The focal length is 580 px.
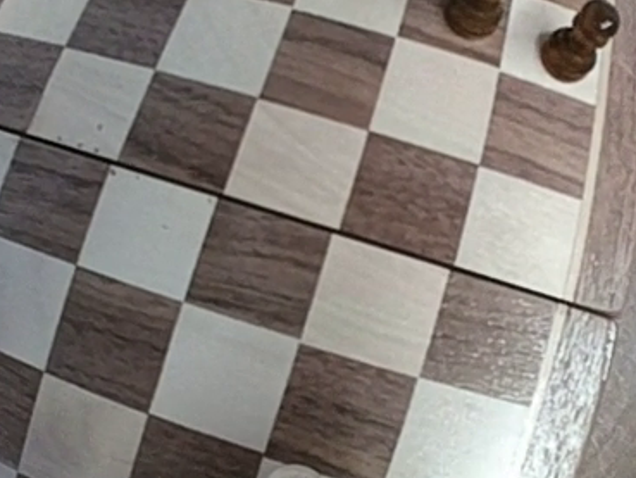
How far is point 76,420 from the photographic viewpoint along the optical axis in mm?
136

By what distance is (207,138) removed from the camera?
0.148 metres

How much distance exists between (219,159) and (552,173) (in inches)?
3.50

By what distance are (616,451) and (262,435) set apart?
11.2 cm

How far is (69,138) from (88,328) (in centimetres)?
5.2

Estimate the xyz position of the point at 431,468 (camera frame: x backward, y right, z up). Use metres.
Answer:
(-0.136, 0.029, -0.057)

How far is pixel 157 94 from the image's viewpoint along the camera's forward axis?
0.150 meters

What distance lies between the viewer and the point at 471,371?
0.458ft

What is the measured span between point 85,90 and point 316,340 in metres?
0.093

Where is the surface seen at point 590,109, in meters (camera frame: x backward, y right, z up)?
(-0.151, 0.078, 0.036)

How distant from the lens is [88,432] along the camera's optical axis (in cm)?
13.6

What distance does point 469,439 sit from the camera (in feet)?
0.449

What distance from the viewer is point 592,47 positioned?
13.6cm

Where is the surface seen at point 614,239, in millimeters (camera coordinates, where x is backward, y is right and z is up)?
(-145, 81, -1)

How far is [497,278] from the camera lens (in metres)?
0.143

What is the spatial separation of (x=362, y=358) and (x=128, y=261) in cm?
6.4

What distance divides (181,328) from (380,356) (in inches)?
1.94

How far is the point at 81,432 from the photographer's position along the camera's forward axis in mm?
136
